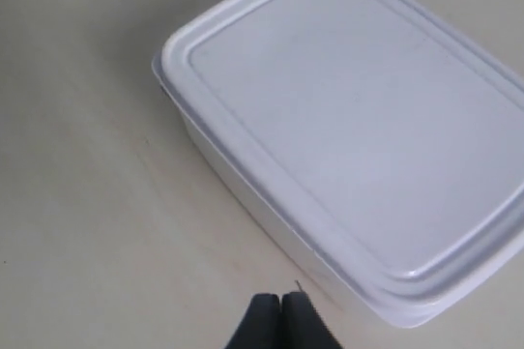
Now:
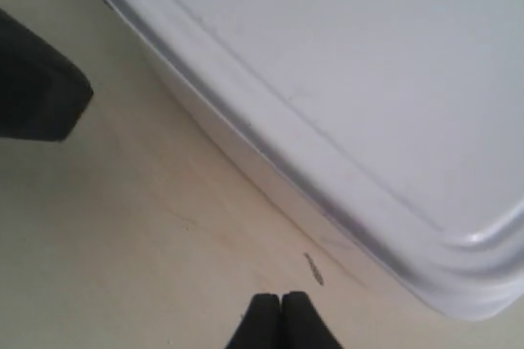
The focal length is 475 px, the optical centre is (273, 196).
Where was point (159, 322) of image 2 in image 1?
[184, 327]
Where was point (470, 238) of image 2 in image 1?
[408, 273]
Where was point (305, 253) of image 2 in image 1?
[295, 280]
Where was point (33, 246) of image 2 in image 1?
[89, 265]
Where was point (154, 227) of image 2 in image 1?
[183, 255]
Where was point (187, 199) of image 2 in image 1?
[208, 235]
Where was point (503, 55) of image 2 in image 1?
[438, 151]
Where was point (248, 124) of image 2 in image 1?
[264, 188]
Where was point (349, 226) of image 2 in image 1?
[329, 261]
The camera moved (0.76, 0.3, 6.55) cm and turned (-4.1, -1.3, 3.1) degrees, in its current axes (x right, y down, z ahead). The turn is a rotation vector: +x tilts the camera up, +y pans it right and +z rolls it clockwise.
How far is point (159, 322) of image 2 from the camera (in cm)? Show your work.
Same point in image 1: (184, 327)
Lens distortion: small
Corrected for the turn = (184, 327) rotated by (4.1, 1.3, -3.1) degrees = (203, 295)
Shift in x = 203 - 159 = 44 px
Pixels from centre = 203 - 273 = -70 px
Depth = (focal length * move right - pixels from centre * move ahead) / shift = (475 * 0.76 - (-70) * 6.55) / 44 = (361 - (-458.5)) / 44 = 819.5 / 44 = 18.6 cm
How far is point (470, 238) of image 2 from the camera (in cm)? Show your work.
Same point in image 1: (408, 273)
Lens distortion: small
Corrected for the turn = (408, 273) rotated by (4.1, 1.3, -3.1) degrees = (422, 231)
Shift in x = 422 - 470 = -48 px
Pixels from centre = 422 - 273 = 149 px
Depth = (focal length * move right - pixels from centre * move ahead) / shift = (475 * 0.76 - 149 * 6.55) / (-48) = (361 - 975.95) / (-48) = -614.95 / (-48) = 12.8 cm
